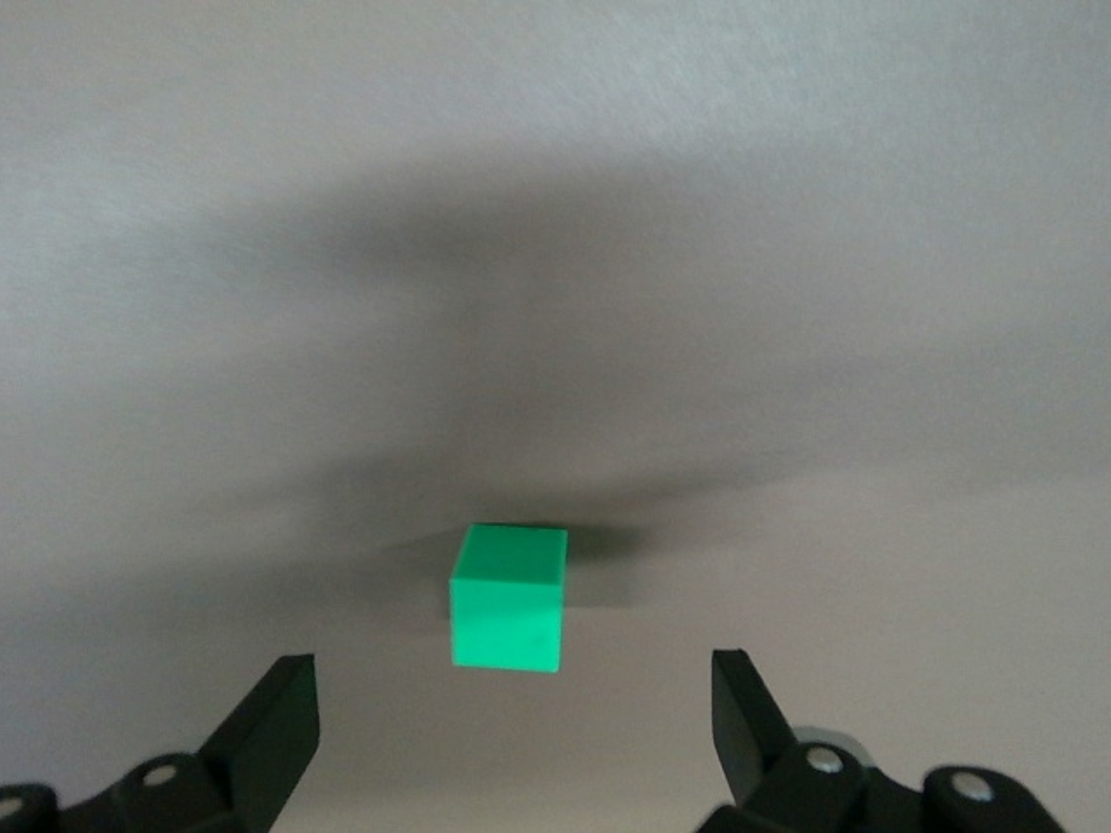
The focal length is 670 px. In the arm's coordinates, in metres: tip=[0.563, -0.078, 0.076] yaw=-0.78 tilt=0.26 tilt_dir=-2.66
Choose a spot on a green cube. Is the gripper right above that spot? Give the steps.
Green cube: at (511, 568)
Where the gripper would land: (545, 506)
Offset right in the image ≈ -0.009 m
Offset up in the image ≈ -0.011 m
Image right, in the arm's axes = (cos(yaw), sin(yaw)) = (cos(-0.78), sin(-0.78)) = (0.711, -0.703)
Image up, in the arm's axes = (-sin(yaw), cos(yaw)) = (0.703, 0.711)
Move = offset right · image right + offset up · image up = -0.009 · (0.711, -0.703) + (-0.011) · (0.703, 0.711) = (-0.014, -0.001) m
Goal = tip + move = (0.563, -0.078) + (-0.014, -0.001) = (0.549, -0.079) m
Length of the move = √((-0.014)² + (-0.001)²) = 0.014 m
Lined up (within 0.02 m)? 0.014 < 0.02, so yes
